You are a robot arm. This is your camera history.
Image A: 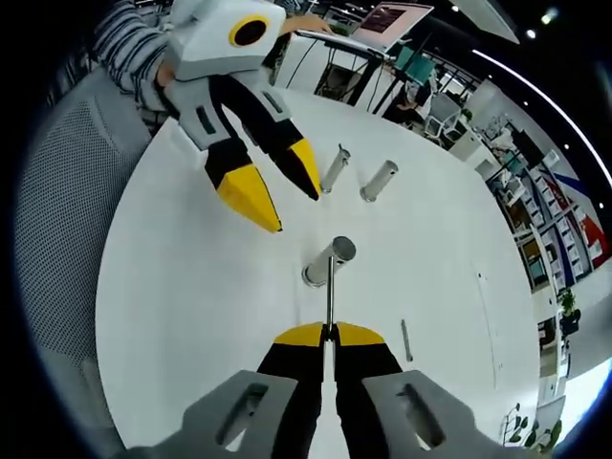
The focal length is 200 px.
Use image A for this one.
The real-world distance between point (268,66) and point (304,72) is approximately 1.30 m.
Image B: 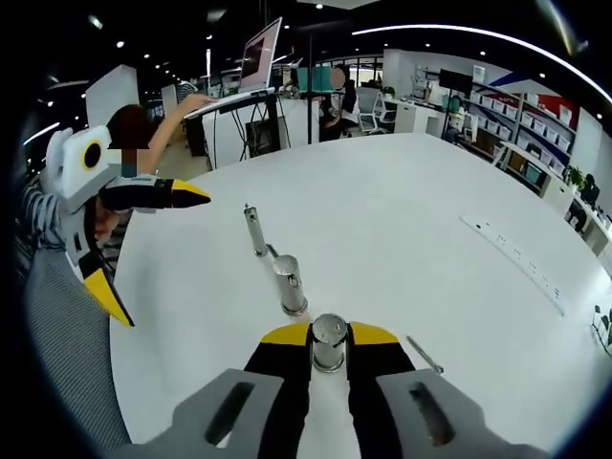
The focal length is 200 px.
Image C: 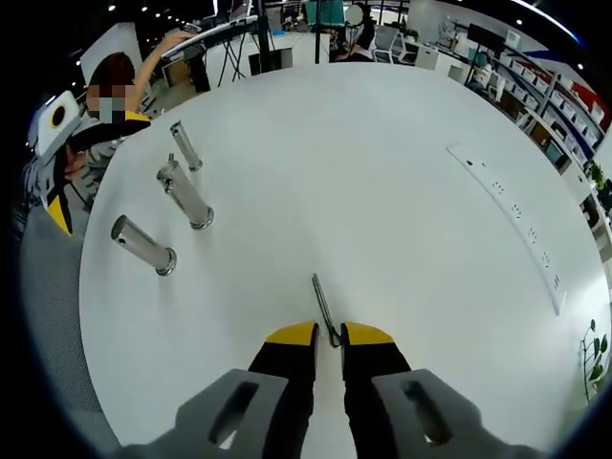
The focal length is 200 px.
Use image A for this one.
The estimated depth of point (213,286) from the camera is 0.16 m.
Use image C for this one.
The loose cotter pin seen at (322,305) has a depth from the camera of 0.14 m.
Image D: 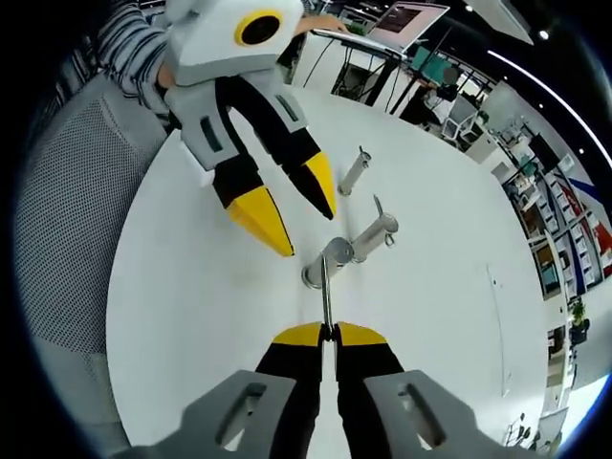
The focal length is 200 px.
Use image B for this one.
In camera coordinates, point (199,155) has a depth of 2.69 m.
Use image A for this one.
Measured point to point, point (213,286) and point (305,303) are 0.09 m apart.
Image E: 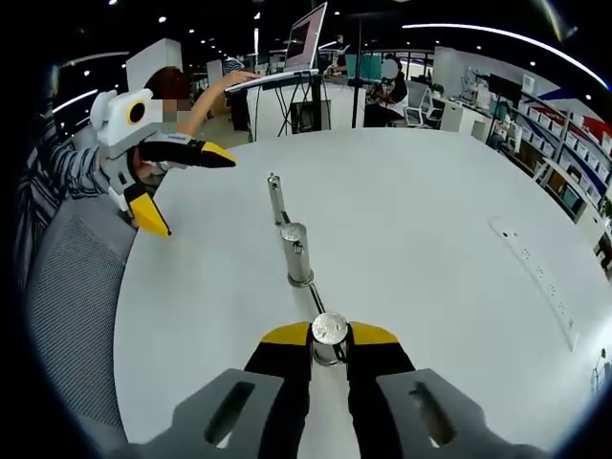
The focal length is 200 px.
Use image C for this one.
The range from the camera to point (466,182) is 0.20 m.
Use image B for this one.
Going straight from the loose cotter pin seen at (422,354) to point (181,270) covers 0.29 m.
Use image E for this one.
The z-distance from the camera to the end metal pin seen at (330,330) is 0.11 m.
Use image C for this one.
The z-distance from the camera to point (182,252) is 0.16 m.
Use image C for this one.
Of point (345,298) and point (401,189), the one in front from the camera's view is point (345,298).
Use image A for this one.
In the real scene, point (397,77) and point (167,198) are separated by 1.82 m, point to point.
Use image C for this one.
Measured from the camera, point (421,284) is 0.14 m away.
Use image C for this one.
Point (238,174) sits 0.20 m from the camera.
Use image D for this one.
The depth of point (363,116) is 0.40 m.
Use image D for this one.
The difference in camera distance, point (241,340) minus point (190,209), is -0.04 m.
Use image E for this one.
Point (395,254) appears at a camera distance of 0.22 m.
